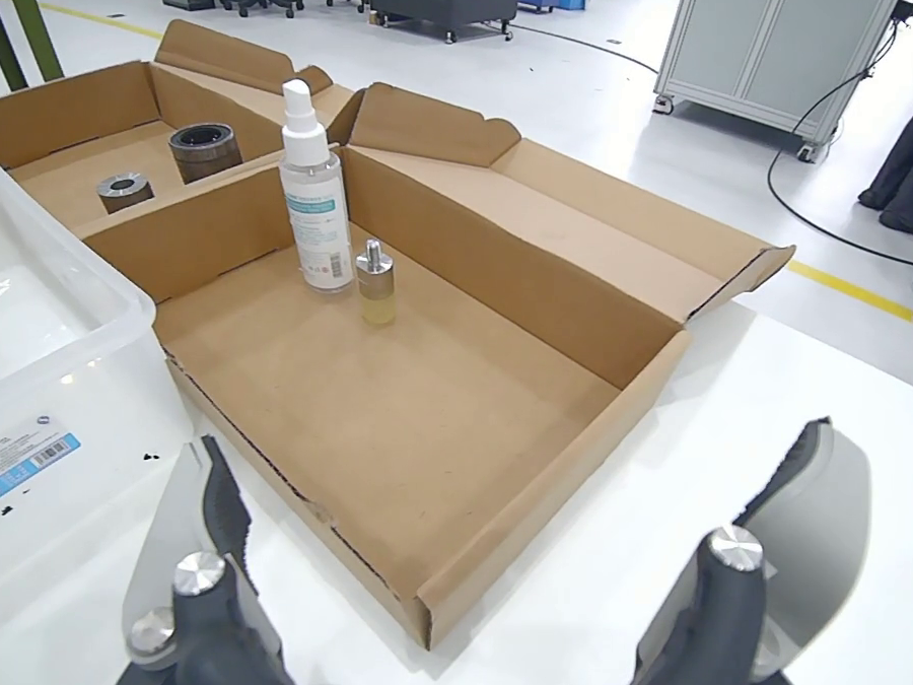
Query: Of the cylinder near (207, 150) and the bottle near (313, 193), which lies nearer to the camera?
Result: the bottle
